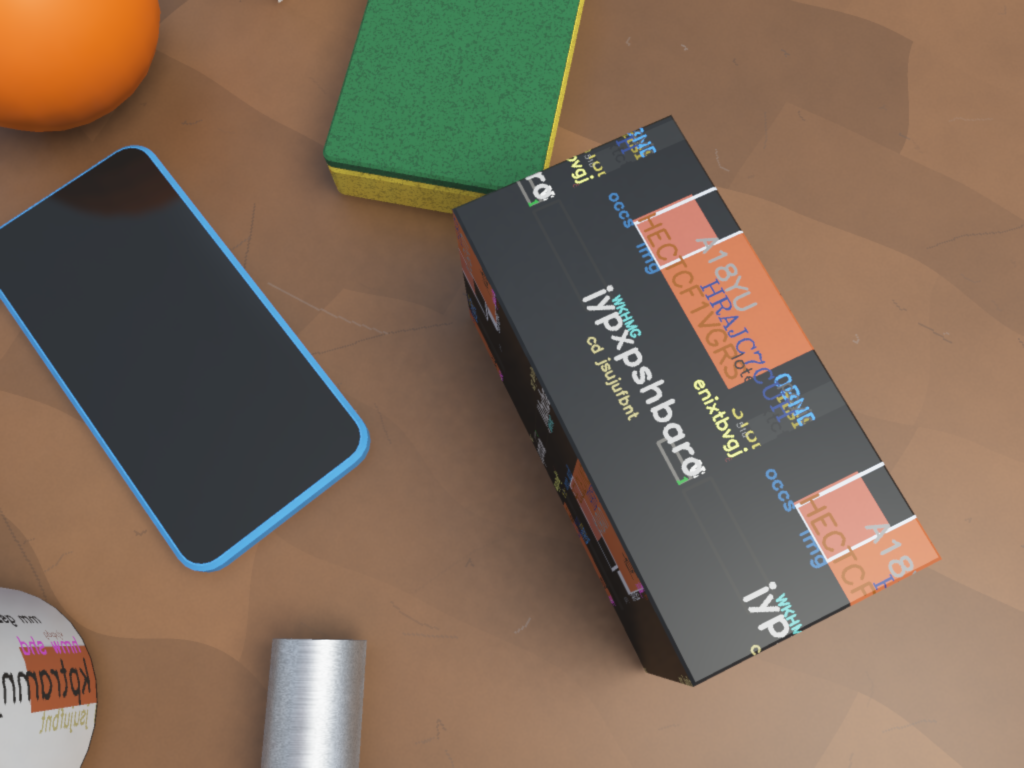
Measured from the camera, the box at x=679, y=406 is 200 millimetres away.
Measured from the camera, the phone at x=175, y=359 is 277 millimetres away.
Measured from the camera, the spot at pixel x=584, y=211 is 214 millimetres away.
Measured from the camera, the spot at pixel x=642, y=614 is 208 millimetres away.
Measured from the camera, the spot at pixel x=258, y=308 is 281 millimetres away.
